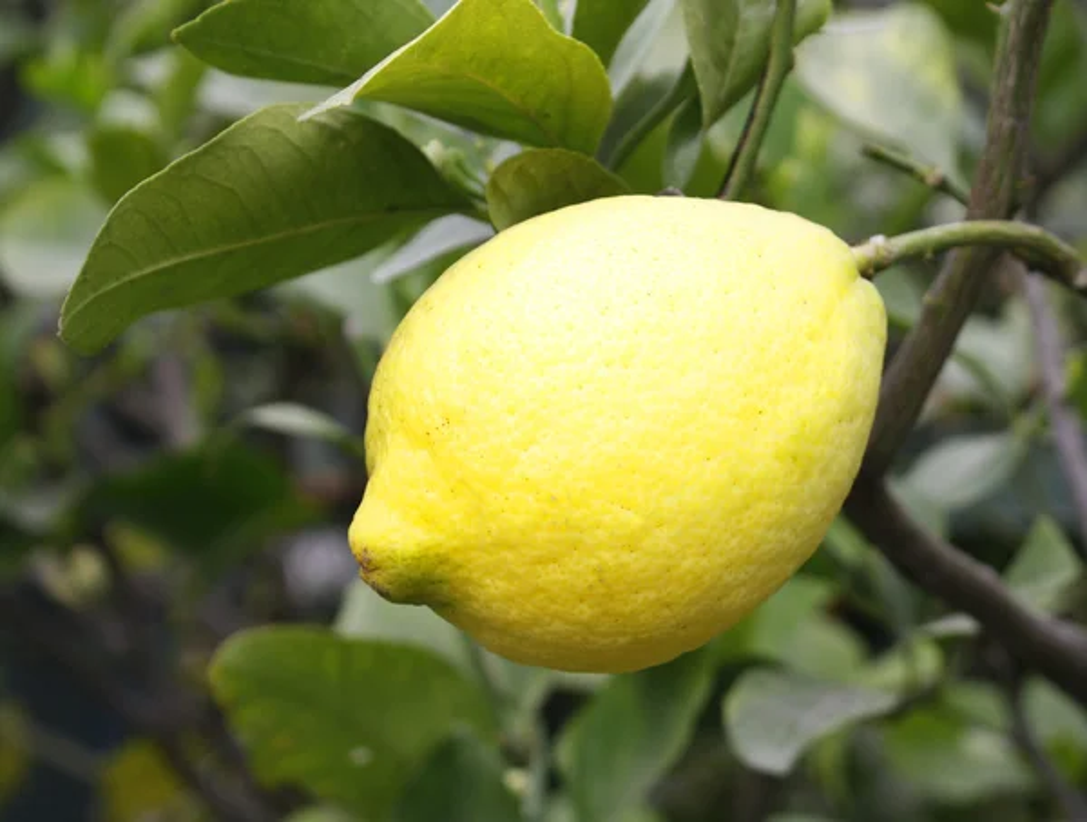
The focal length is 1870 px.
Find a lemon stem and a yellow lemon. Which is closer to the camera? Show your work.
Lemon stem: at (977, 236), depth ≈ 31.1 cm
Yellow lemon: at (618, 428), depth ≈ 28.1 cm
Compare the depths: 28.1 < 31.1
Closer: yellow lemon
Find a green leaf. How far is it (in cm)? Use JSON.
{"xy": [252, 218], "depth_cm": 31.9}
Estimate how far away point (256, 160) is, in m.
0.311
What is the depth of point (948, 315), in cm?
32.8
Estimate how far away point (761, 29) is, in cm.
32.7
